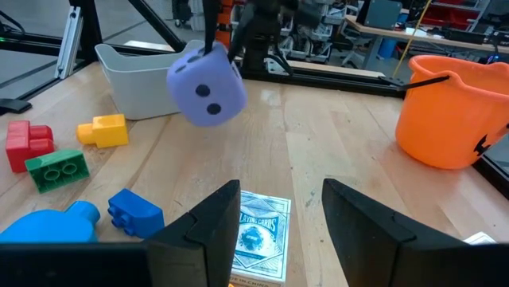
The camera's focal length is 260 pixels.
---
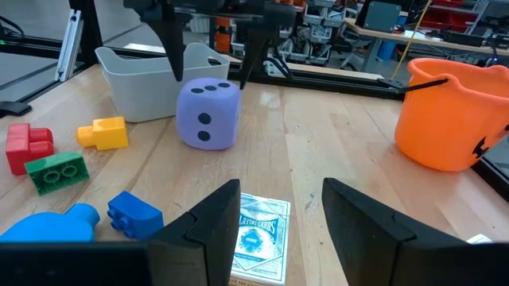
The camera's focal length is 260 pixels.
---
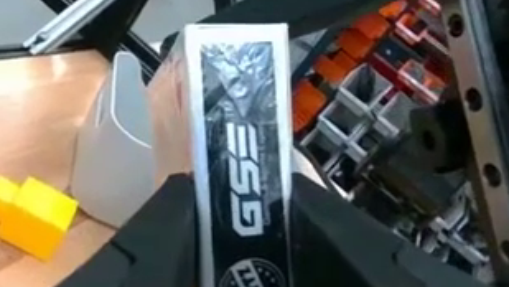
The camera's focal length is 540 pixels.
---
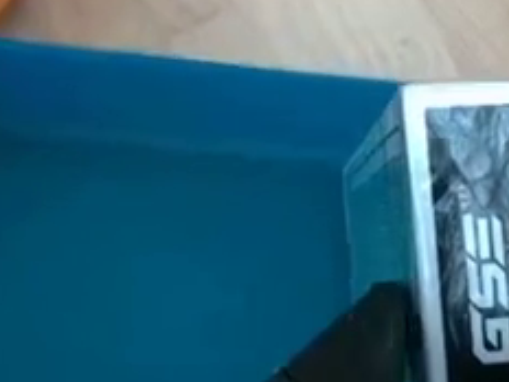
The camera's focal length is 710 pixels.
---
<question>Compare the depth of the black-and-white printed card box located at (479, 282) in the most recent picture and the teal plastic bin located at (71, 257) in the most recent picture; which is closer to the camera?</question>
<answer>The black-and-white printed card box.</answer>
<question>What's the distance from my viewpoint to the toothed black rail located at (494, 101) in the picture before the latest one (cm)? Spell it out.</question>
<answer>Fourteen centimetres.</answer>
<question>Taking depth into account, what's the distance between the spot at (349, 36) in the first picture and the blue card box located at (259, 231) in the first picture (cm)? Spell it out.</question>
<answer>Three hundred sixty-four centimetres.</answer>
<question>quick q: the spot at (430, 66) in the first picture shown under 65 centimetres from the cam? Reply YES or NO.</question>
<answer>YES.</answer>
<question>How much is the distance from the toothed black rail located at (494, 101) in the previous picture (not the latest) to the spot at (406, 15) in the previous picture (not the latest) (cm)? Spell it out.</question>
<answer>Two hundred twenty centimetres.</answer>
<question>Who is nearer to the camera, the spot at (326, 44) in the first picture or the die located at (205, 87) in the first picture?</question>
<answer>The die located at (205, 87) in the first picture.</answer>
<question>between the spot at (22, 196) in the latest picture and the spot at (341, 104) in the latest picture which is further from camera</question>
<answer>The spot at (22, 196) in the latest picture.</answer>
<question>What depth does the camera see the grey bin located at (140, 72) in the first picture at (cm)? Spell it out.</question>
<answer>Thirty-five centimetres.</answer>
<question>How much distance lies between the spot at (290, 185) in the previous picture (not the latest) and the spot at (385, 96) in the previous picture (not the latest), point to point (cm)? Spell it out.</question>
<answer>Two hundred fourteen centimetres.</answer>
